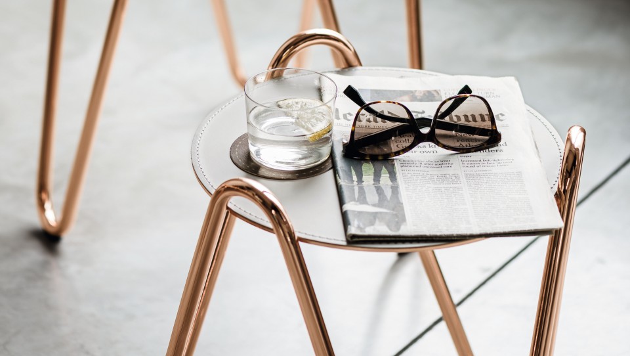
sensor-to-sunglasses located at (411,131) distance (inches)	38.8
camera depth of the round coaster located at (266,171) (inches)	38.2
